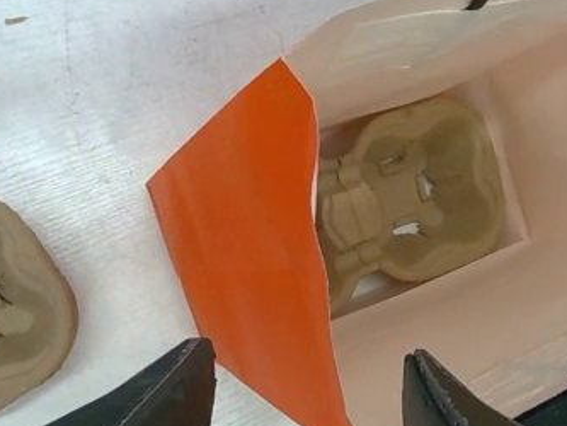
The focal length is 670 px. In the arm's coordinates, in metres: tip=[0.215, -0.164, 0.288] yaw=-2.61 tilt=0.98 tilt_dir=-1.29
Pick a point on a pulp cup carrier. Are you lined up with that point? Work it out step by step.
Pulp cup carrier: pixel (409, 198)
Spot straight below the gripper: (168, 327)
Offset right in the image: about 0.140 m
Offset up in the image: about 0.081 m
Image right, in the arm's axes = (cos(yaw), sin(yaw)) = (cos(-2.61), sin(-2.61)) = (-0.862, -0.507)
Image up, in the arm's axes = (-sin(yaw), cos(yaw)) = (0.507, -0.862)
Move = offset right * image right + offset up * image up = 0.140 * (-0.862, -0.507) + 0.081 * (0.507, -0.862) = (-0.080, -0.141) m
New position = tip + move = (0.215, -0.164) + (-0.080, -0.141) = (0.135, -0.305) m
Distance to move = sqrt((-0.080)^2 + (-0.141)^2) = 0.162 m
Lined up (within 0.02 m)? 0.162 >= 0.02, so no
